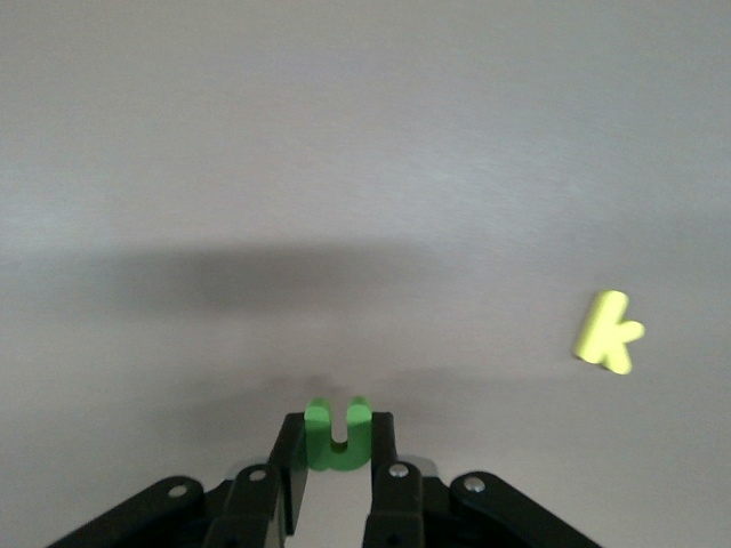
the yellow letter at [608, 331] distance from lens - 19.2 cm
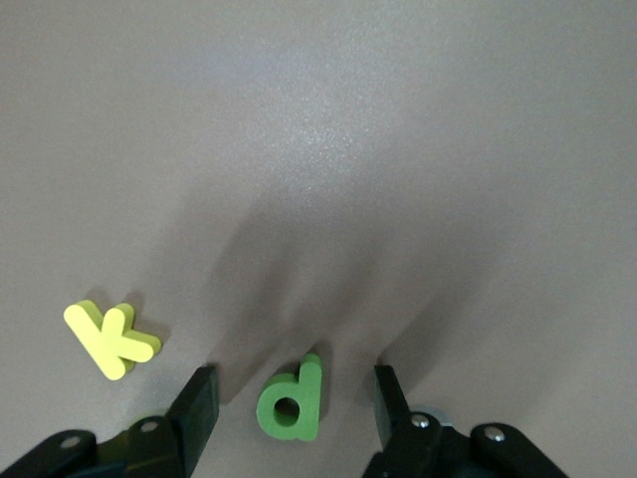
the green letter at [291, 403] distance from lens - 15.4 cm
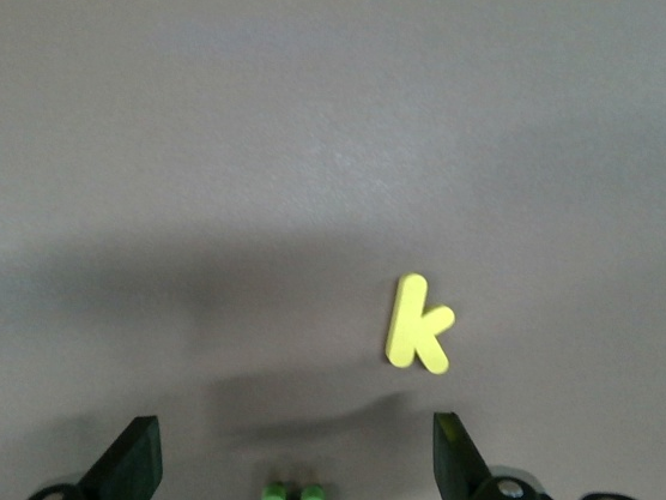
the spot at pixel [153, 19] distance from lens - 15.7 cm
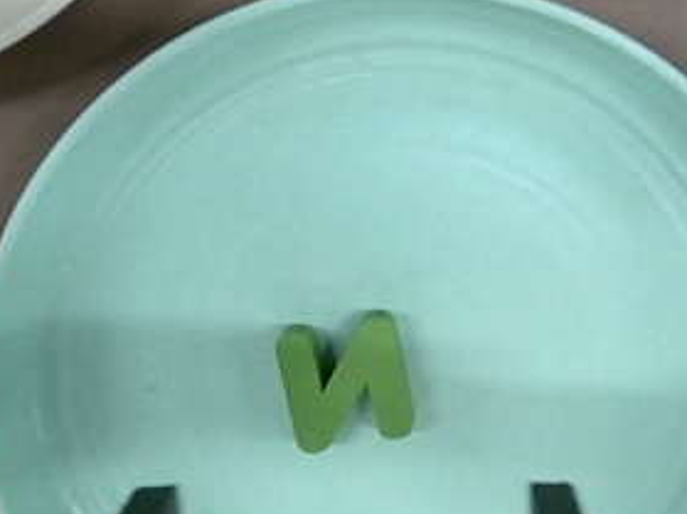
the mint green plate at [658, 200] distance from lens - 22.5 cm
